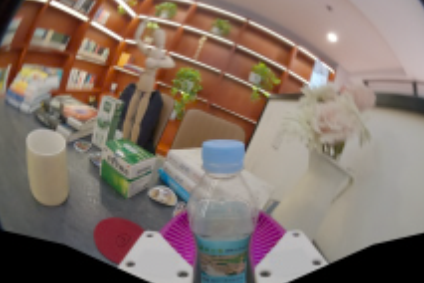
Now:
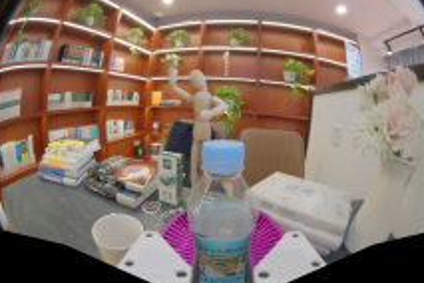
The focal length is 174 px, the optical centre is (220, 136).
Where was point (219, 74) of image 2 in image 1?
[189, 55]
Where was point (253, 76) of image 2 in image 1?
[220, 67]
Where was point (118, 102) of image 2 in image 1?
[88, 53]
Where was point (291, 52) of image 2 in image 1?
[265, 58]
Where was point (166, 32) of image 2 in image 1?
[157, 1]
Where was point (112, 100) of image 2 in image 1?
[83, 50]
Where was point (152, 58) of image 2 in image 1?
[134, 21]
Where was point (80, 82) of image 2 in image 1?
[64, 24]
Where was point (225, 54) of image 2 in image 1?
[202, 39]
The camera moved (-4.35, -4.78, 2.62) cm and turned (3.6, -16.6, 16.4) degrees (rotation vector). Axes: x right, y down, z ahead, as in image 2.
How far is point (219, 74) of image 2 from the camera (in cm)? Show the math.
Match in image 1: (189, 55)
Lens distortion: too large to triangulate
Depth by eye ≈ 236.8 cm
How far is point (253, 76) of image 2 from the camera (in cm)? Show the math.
Match in image 1: (220, 67)
Lens distortion: small
With the camera's turn undone = (220, 67) rotated by (-3.6, 16.6, -16.4) degrees = (252, 73)
Disparity in y = 73 − 76 = -3 px, too small to triangulate
Depth by eye ≈ 226.7 cm
